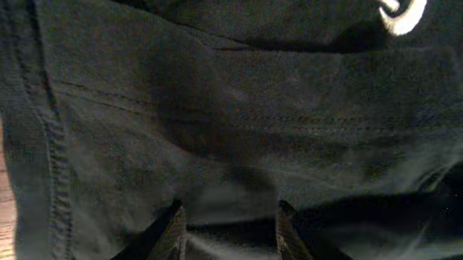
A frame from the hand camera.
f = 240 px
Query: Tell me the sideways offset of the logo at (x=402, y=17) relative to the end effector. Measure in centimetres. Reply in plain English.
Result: 5.9 centimetres right or so.
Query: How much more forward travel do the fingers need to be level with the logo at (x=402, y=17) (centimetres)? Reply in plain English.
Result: About 1.8 centimetres along the axis.
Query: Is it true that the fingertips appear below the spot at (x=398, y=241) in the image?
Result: No.
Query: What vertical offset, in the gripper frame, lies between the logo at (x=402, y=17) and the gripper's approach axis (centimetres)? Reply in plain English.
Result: Just 7.2 centimetres up.
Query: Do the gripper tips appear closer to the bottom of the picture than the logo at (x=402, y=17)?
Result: Yes.
